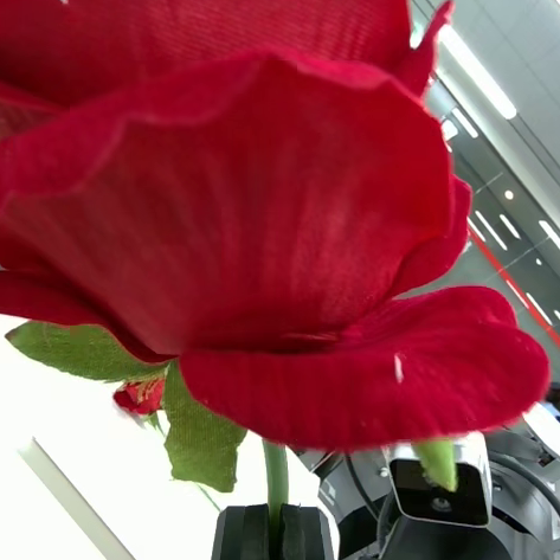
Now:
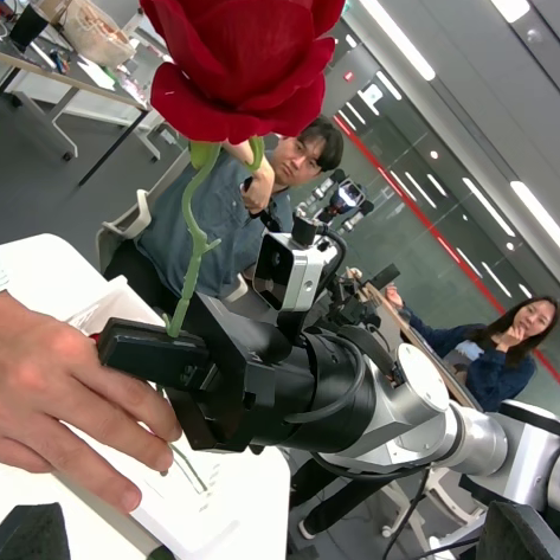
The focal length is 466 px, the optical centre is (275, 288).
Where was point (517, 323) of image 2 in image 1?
out of view
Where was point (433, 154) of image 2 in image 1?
[508, 194]
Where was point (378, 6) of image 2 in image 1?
[459, 42]
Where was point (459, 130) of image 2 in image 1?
[539, 171]
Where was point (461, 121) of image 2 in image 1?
[541, 162]
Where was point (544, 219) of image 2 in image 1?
out of view
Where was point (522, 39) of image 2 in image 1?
out of view
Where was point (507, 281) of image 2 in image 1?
out of view
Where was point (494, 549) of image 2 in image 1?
on the gripper
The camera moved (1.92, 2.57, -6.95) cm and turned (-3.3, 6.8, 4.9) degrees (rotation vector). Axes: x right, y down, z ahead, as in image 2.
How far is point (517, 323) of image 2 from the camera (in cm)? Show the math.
Same point in image 1: out of view, so can't triangulate
Depth by eye ≈ 198.0 cm
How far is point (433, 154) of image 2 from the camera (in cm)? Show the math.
Same point in image 1: (508, 194)
Lens distortion: small
Corrected for the turn = (508, 194) rotated by (3.3, -6.8, -4.9) degrees = (436, 154)
Disparity in x = 436 - 433 = 3 px, too small to triangulate
Depth by eye ≈ 488.4 cm
